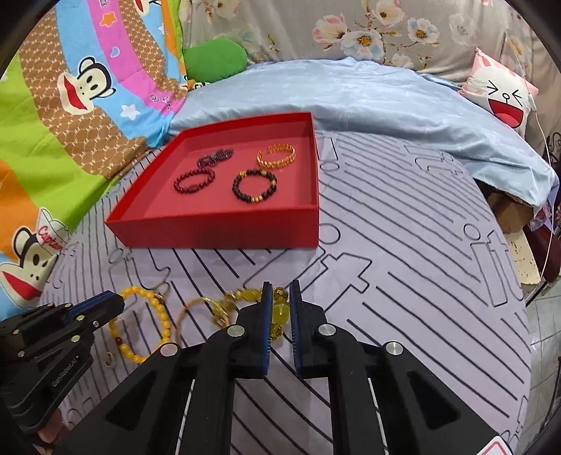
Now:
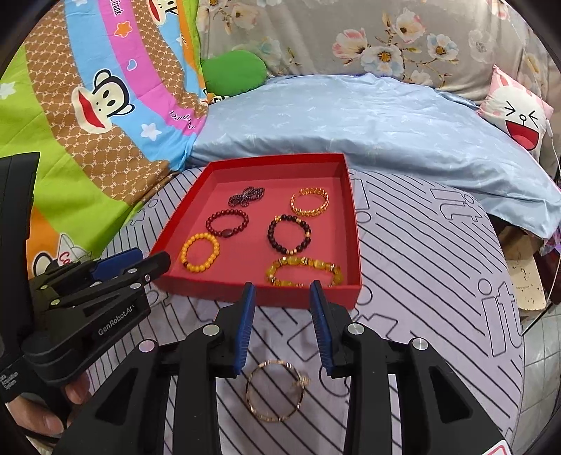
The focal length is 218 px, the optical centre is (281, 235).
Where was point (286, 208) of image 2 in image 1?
[253, 164]
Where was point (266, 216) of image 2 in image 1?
[233, 173]
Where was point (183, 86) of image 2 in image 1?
[164, 71]
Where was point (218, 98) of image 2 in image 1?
[199, 84]
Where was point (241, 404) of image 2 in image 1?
hidden
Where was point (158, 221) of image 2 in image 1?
hidden
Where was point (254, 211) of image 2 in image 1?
[221, 169]
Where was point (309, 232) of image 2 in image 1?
[275, 180]
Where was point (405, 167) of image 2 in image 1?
[379, 130]
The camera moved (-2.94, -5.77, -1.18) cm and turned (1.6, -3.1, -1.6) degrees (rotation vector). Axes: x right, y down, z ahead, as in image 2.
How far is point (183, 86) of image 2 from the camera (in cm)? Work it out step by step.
Match in image 1: (164, 71)
Lens distortion: too large to triangulate
Depth: about 59.4 cm
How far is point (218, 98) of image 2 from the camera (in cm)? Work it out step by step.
Match in image 1: (199, 84)
Lens distortion: too large to triangulate
Depth: about 82.7 cm
